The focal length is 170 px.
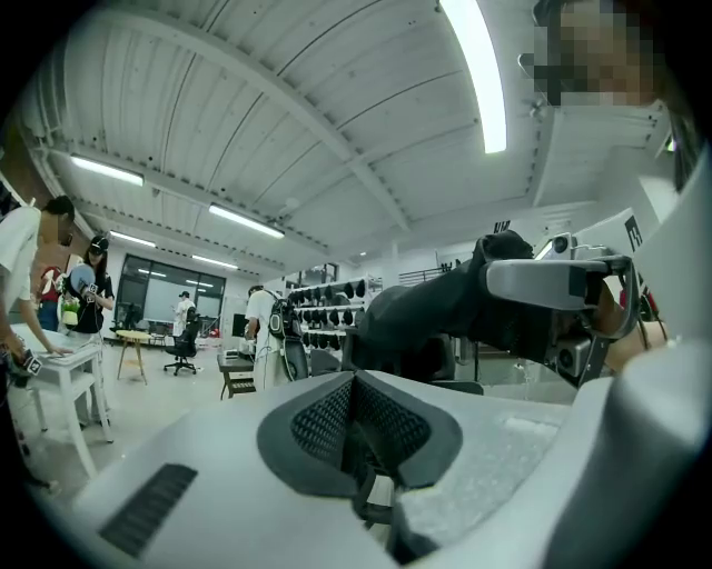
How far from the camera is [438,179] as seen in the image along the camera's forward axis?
1815mm

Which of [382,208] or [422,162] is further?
[382,208]

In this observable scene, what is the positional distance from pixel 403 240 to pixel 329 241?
157.8 centimetres

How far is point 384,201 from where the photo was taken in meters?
2.081

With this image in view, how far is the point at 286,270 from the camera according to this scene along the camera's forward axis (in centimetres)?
474.4

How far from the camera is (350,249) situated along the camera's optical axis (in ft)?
11.548

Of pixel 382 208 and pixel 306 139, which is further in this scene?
pixel 382 208

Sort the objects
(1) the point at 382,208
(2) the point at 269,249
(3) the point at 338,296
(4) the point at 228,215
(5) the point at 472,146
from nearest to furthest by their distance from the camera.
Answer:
(5) the point at 472,146, (4) the point at 228,215, (1) the point at 382,208, (3) the point at 338,296, (2) the point at 269,249

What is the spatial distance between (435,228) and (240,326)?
13.412 ft

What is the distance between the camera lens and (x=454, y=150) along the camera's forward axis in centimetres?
137.1

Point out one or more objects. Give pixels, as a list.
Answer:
- dark jacket [446,317]

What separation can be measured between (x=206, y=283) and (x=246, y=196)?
373.7 cm

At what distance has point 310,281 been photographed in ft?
21.082

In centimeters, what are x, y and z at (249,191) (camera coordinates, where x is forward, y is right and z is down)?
(199.8, -149.7, -135.5)

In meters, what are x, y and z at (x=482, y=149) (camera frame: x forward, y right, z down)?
(1.265, 1.393, -1.496)

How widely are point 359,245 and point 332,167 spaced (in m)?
1.775

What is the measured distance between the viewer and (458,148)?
1331 millimetres

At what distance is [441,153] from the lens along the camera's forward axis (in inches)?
57.01
